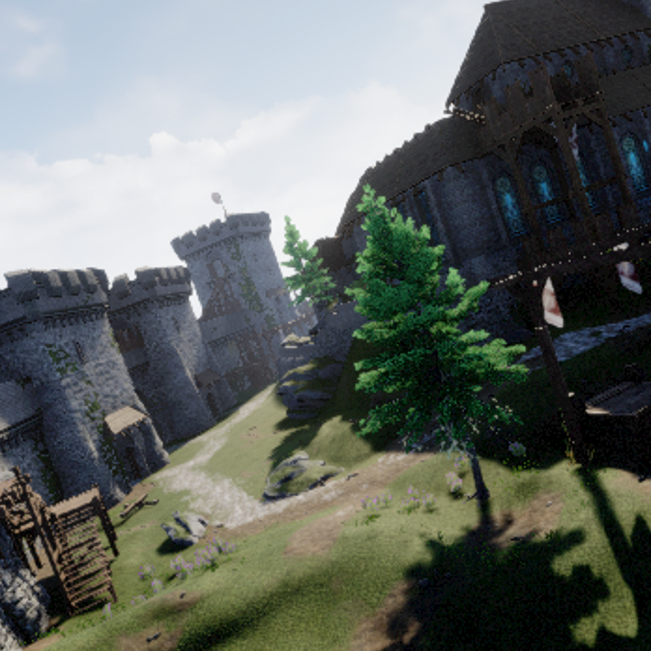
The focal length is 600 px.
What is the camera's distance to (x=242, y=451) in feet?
146

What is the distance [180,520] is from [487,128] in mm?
27551

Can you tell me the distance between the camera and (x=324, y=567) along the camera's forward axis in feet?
63.5

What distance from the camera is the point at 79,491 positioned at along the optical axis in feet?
130

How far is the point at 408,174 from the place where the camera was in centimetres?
4093

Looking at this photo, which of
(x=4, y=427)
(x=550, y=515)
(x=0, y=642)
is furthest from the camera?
(x=4, y=427)

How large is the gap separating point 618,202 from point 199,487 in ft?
111

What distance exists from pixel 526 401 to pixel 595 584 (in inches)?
490

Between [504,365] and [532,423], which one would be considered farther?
[532,423]

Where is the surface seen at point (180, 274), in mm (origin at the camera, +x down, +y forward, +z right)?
(-5598, 66207, -16203)

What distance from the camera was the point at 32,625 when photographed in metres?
22.0

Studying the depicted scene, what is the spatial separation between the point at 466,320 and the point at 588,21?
1101 inches

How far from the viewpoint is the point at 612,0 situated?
48.8 m

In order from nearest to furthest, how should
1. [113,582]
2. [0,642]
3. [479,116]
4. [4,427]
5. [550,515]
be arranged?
1. [550,515]
2. [0,642]
3. [113,582]
4. [4,427]
5. [479,116]

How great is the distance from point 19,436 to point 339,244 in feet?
116

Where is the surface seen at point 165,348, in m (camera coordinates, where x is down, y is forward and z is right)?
(2.47, 59.94, -16.26)

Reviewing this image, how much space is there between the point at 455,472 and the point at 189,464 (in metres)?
27.9

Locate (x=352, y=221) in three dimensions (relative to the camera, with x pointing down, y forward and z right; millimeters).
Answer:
(-8341, 49098, 2121)

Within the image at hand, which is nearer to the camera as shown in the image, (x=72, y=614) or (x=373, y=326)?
(x=373, y=326)

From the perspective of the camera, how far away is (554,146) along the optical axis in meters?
35.5

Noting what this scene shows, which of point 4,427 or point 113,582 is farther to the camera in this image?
point 4,427

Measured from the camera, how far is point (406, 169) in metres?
41.4

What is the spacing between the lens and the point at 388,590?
17.1 metres
